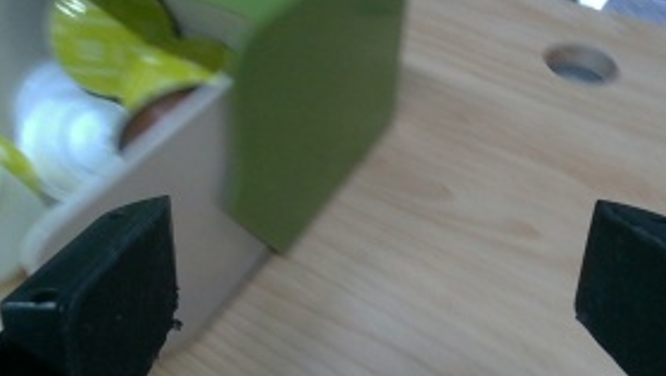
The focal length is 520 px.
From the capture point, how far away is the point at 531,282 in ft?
0.81

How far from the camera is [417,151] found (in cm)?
30.8

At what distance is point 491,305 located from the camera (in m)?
0.24

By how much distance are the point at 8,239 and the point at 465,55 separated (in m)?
0.31

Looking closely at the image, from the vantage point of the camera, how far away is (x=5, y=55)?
9.13 inches

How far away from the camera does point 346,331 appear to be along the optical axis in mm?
230

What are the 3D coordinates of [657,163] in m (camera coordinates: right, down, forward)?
(0.188, -0.014, 0.301)

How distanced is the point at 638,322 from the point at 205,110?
0.13 meters

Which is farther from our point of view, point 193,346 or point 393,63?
point 393,63

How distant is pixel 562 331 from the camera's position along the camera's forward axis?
230 millimetres

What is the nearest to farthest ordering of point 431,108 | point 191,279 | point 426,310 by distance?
point 191,279
point 426,310
point 431,108

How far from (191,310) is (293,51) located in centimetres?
11.5

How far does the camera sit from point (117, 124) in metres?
0.22

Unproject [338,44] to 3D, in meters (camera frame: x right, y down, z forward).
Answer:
(0.002, -0.061, 0.223)

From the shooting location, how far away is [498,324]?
232 millimetres

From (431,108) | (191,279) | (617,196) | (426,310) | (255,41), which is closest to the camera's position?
(255,41)

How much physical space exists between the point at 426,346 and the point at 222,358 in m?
0.09

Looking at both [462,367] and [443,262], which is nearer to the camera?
[462,367]

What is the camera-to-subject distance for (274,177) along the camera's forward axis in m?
0.22

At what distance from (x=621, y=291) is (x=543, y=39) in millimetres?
351

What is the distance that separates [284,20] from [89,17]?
106 millimetres

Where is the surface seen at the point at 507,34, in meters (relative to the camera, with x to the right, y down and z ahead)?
(0.132, -0.116, 0.395)

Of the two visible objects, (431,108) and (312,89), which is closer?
(312,89)
